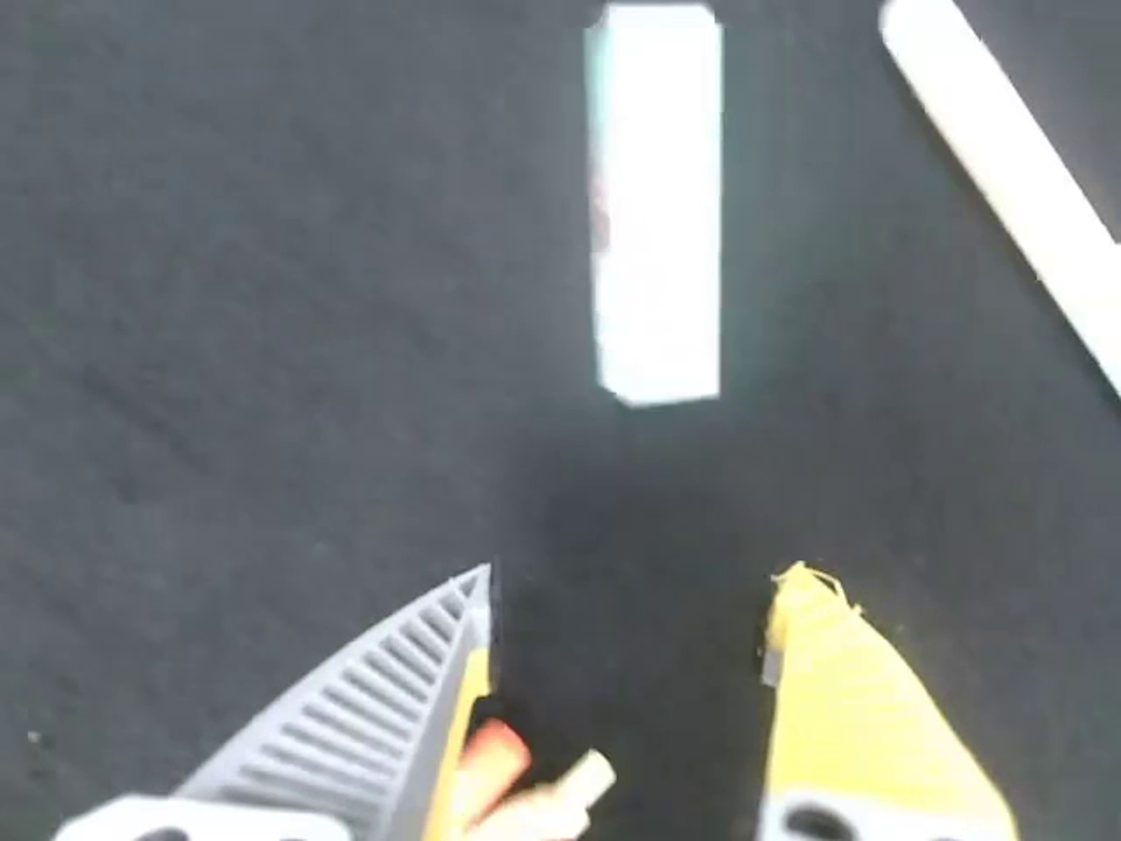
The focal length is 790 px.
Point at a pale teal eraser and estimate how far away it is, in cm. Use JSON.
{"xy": [657, 200], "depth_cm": 13.1}
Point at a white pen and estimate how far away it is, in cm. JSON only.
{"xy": [1008, 167], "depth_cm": 14.7}
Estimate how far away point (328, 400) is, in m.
0.138
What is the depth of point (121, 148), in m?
0.123
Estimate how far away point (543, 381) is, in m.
0.143
